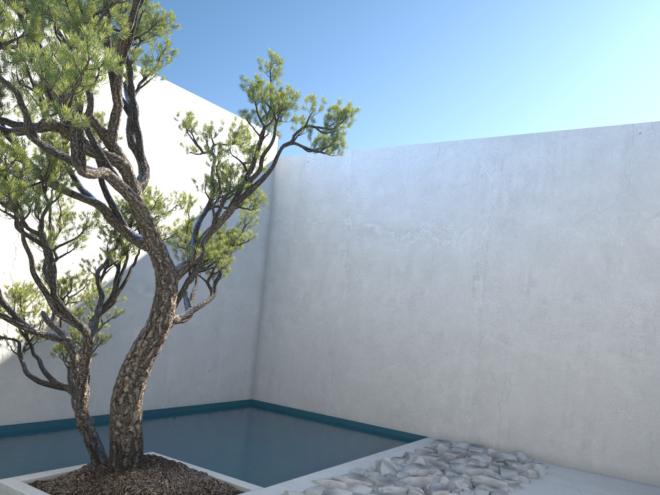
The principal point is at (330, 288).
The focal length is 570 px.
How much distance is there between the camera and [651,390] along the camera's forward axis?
4271 mm

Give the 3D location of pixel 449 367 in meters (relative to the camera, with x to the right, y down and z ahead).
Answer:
(1.08, 0.71, 5.15)

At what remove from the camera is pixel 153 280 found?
518 centimetres

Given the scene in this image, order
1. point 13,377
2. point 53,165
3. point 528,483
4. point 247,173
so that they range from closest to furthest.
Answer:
point 53,165, point 247,173, point 528,483, point 13,377

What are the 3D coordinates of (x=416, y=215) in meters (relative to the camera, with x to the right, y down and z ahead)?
(0.83, -0.70, 5.47)

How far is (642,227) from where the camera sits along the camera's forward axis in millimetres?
4401

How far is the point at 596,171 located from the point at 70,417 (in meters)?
4.68

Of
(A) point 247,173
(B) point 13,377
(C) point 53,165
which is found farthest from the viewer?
(B) point 13,377

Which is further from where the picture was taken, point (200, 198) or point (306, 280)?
point (306, 280)

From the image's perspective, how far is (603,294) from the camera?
14.8 ft

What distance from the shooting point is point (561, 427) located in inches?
181

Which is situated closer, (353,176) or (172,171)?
(172,171)

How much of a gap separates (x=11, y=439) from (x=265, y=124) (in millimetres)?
2797

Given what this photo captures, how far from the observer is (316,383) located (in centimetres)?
593

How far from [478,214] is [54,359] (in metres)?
3.76

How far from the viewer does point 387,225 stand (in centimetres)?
564

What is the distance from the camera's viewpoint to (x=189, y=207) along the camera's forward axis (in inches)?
151

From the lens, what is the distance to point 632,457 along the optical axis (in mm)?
4296

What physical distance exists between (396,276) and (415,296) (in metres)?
0.29

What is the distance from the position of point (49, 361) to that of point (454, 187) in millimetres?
3744

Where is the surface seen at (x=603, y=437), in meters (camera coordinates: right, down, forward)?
(2.12, 1.15, 4.42)

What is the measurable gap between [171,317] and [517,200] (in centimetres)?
325
